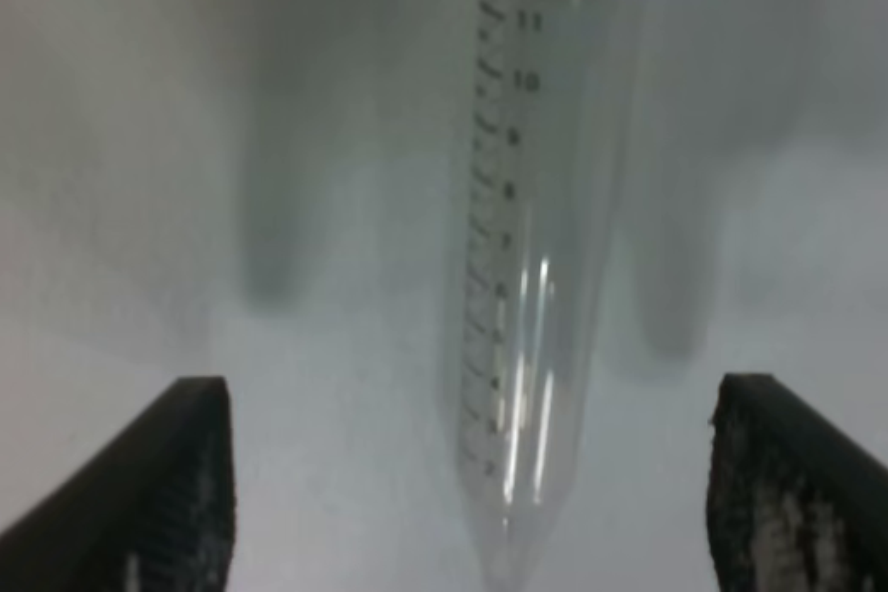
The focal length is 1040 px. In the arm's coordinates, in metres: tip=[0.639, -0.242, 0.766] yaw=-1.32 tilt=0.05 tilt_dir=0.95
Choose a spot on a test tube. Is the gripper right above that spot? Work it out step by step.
Test tube: at (546, 202)
Going straight down, the gripper lands at: (456, 345)
Gap right in the picture ≈ 0.012 m
Gap up in the picture ≈ 0.022 m
Picture right, in the arm's axes = (cos(yaw), sin(yaw)) = (cos(-1.32), sin(-1.32)) = (0.248, -0.969)
Picture up, in the arm's axes = (-sin(yaw), cos(yaw)) = (0.969, 0.248)
Move = gap right × picture right + gap up × picture up = 0.012 × (0.248, -0.969) + 0.022 × (0.969, 0.248) = (0.024, -0.006) m
Goal = tip + move = (0.639, -0.242) + (0.024, -0.006) = (0.663, -0.248) m
Distance to move = √(0.024² + (-0.006)²) = 0.025 m
Lined up (within 0.02 m)? 0.025 ≥ 0.02, so no
